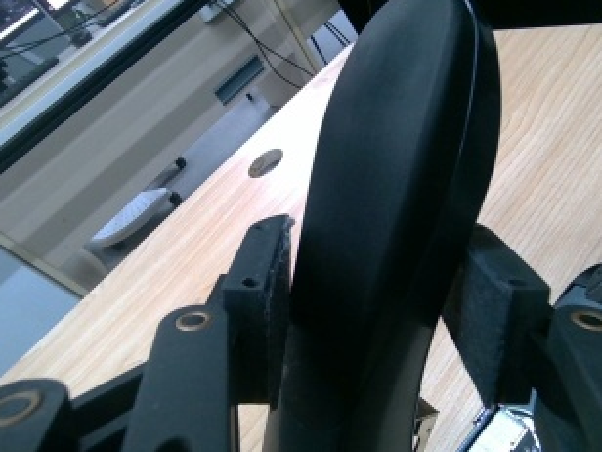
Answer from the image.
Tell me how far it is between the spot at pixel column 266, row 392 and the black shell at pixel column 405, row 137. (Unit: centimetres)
5.4 centimetres

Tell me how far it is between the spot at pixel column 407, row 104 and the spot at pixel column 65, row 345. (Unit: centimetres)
51.4 centimetres

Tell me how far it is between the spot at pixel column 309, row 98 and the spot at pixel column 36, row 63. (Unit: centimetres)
150.4 centimetres

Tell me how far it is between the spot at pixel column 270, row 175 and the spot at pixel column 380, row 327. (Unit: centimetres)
42.1 centimetres

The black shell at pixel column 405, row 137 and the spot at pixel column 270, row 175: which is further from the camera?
the spot at pixel column 270, row 175

